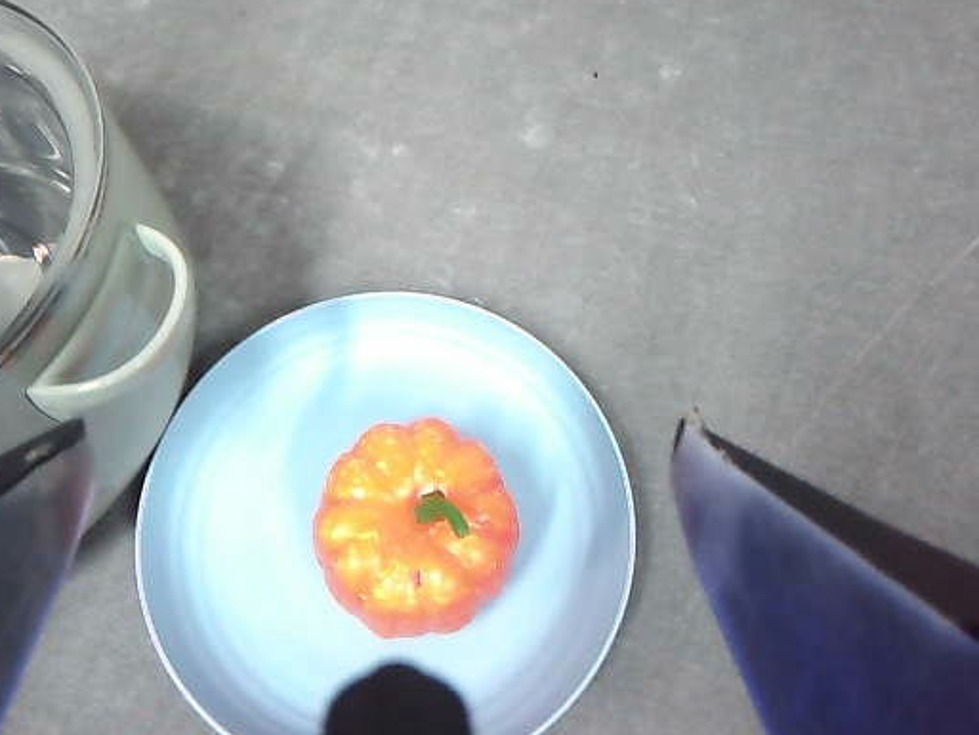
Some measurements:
distance from camera to the plate at [256, 642] (millimeters):
344
the orange pumpkin at [416, 527] depth along approach from fingertips (millimeters):
140
gripper line to the plate at [256, 642], vertical (wrist cam) (millimeters; positive means down):
+188
TCP correction for the orange pumpkin at [416, 527] (millimeters; positive means left and down):
(-12, +124)
the plate at [256, 642] L-R distance from jaws (millimeters; positive means left):
+50
